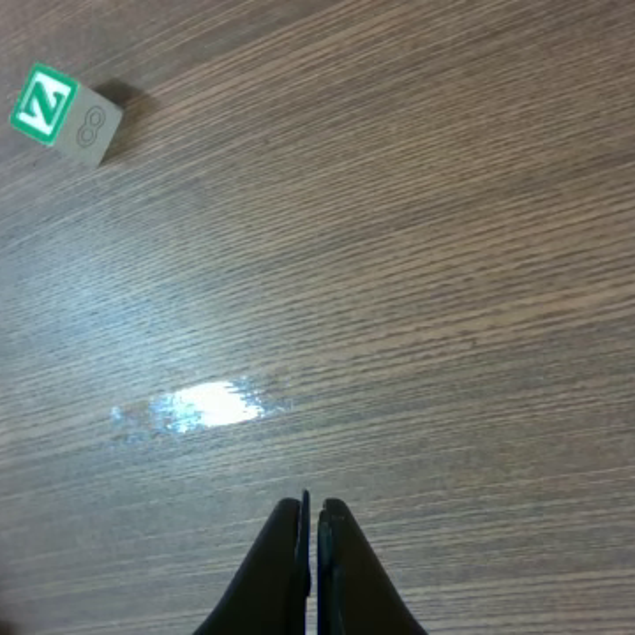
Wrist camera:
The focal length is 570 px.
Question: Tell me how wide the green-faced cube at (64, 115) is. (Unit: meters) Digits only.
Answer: 0.03

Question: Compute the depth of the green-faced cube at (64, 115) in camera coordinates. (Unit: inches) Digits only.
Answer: 10

